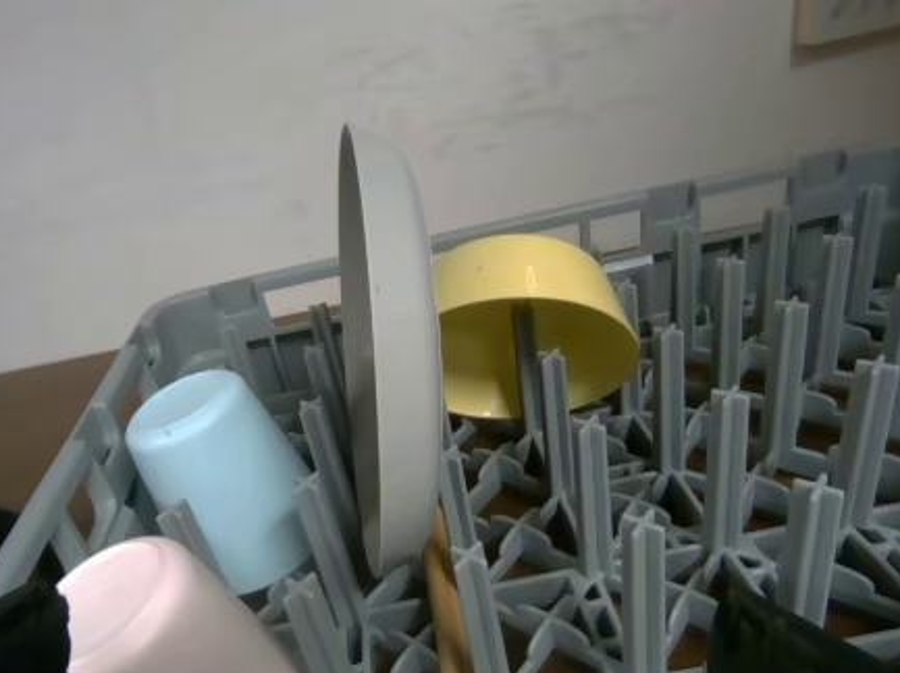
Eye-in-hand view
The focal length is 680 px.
In the gripper's forward direction, the gap from the tips to the plate at pixel (389, 331) measures 120 mm.
